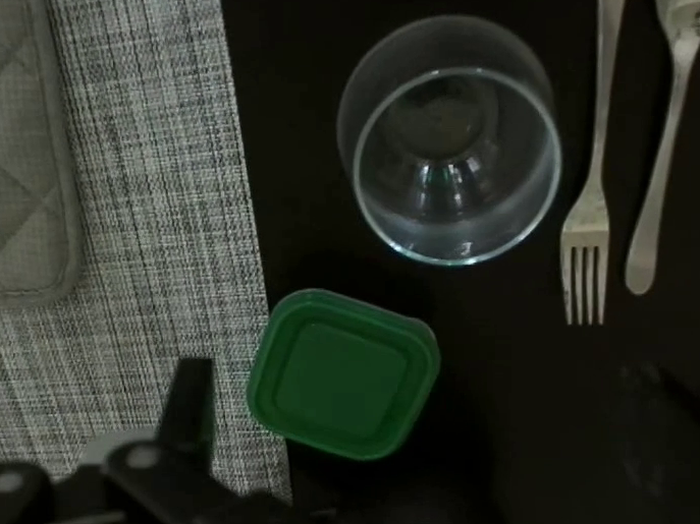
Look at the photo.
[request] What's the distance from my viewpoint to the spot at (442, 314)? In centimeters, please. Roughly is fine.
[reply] About 41 centimeters.
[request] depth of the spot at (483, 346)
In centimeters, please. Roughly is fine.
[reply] About 42 centimeters.
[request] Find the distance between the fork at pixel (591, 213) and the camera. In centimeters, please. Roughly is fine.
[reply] About 38 centimeters.
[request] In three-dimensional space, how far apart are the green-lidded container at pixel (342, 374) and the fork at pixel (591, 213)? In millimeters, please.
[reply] About 146 millimeters.
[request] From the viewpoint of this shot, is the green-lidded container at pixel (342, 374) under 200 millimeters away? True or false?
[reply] False.
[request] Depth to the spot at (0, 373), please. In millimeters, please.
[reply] About 443 millimeters.
